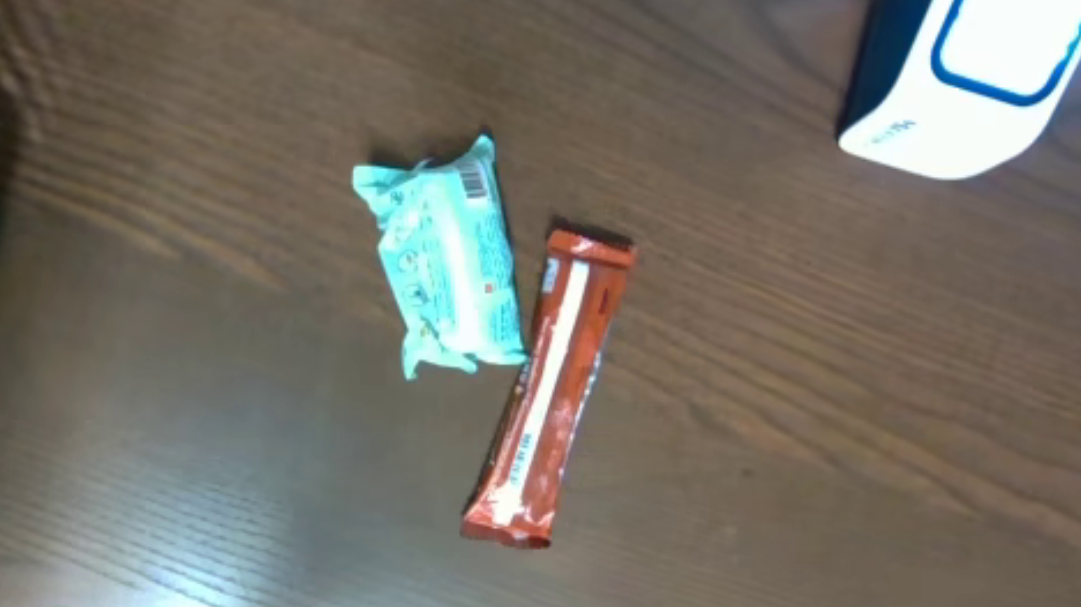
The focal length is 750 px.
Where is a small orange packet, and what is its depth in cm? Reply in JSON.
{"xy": [587, 266], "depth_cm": 41.7}
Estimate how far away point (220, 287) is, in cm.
41.3
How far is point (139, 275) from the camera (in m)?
0.409
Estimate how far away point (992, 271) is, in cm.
46.3
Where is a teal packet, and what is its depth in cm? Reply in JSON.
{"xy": [433, 204], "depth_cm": 38.5}
